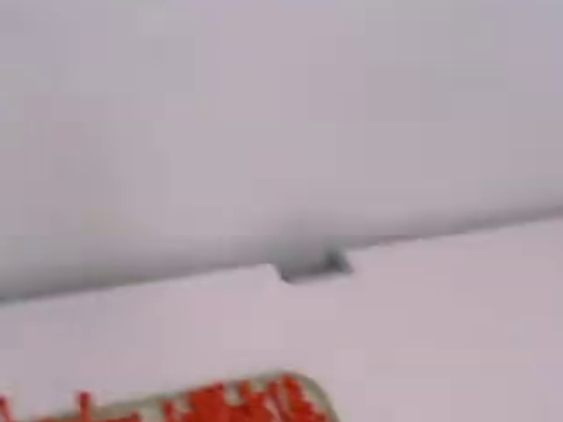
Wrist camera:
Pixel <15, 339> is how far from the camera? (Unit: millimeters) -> 518 mm.
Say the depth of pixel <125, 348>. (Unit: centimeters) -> 52.0 cm.
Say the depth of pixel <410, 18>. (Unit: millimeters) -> 552 mm.
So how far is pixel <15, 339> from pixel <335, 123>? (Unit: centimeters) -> 30.3 cm.
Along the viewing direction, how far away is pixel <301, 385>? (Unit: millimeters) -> 495 mm.
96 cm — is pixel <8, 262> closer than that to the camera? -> Yes.
